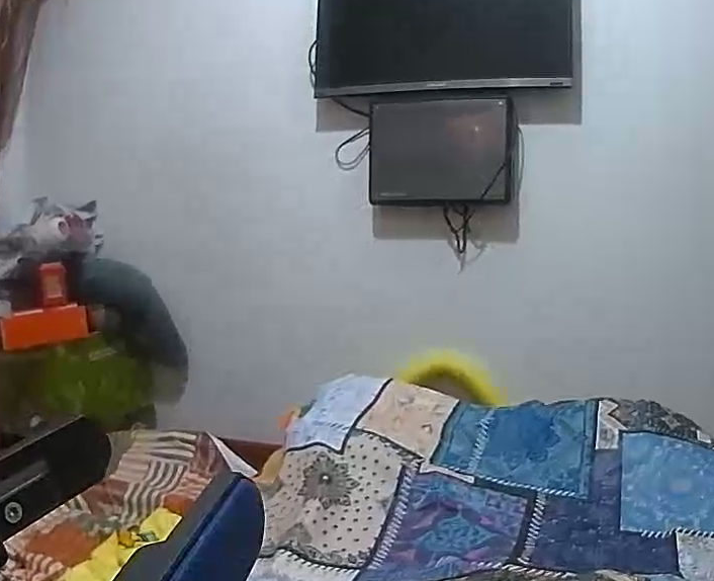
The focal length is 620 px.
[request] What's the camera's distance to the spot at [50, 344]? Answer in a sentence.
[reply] From the lens, the spot at [50, 344] is about 1.69m away.
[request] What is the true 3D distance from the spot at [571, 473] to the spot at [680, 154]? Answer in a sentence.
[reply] Measured point to point, the spot at [571, 473] and the spot at [680, 154] are 1.02m apart.
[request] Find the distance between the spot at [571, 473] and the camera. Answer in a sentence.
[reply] The distance between the camera and the spot at [571, 473] comes out to 0.92m.
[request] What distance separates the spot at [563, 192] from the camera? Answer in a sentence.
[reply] The camera sees the spot at [563, 192] at a depth of 1.62m.
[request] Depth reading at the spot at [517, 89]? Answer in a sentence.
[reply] The spot at [517, 89] sits 1.62m from the camera.
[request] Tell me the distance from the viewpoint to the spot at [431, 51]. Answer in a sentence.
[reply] The spot at [431, 51] has a depth from the camera of 1.62m.
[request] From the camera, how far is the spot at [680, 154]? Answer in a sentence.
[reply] The camera is separated from the spot at [680, 154] by 1.49m.
